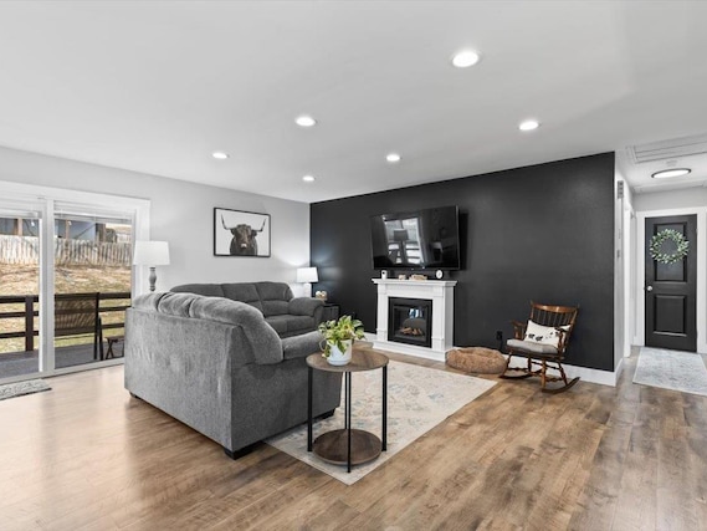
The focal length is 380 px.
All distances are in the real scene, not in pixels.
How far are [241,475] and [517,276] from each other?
3.81 m

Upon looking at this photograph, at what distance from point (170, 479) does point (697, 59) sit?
393cm

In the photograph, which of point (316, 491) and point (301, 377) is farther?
point (301, 377)

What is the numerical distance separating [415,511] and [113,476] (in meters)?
1.74

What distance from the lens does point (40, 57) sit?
2358 millimetres

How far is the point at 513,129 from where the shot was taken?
340cm

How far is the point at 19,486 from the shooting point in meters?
2.18

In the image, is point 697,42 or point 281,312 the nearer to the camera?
point 697,42

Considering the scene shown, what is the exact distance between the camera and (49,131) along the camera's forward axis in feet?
11.8

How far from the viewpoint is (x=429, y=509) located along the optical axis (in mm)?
1941

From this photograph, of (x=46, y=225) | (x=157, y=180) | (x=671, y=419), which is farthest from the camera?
(x=157, y=180)

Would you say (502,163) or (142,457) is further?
(502,163)

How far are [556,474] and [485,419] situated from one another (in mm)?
835

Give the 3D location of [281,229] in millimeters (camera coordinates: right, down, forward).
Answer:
(-1284, -648, 6872)

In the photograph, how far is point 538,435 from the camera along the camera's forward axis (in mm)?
2770

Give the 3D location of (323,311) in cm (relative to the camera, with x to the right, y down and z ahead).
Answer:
(-47, 74, 614)

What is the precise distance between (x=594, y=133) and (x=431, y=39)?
87.8 inches

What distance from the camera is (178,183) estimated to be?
5.50 meters

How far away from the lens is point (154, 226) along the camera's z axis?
17.2ft

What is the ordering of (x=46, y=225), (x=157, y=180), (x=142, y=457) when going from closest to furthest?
(x=142, y=457) → (x=46, y=225) → (x=157, y=180)

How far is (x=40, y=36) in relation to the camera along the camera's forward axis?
84.7 inches

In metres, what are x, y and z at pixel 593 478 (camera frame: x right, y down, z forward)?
(1.42, 1.25, 2.21)

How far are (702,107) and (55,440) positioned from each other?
5.34 metres
